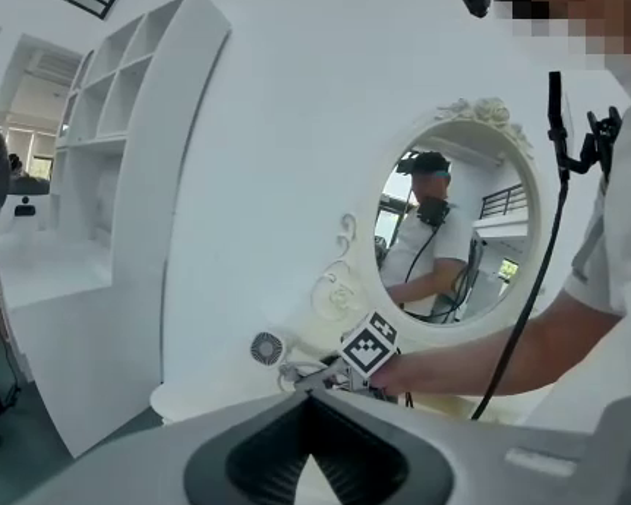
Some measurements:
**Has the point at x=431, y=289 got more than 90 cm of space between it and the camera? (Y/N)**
N

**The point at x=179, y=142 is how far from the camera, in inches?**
30.0 in

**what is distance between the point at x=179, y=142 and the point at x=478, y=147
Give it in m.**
1.023 m

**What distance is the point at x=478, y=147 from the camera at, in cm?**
54.8 cm

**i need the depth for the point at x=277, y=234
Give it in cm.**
68.3 cm

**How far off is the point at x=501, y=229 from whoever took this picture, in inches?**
21.4 in

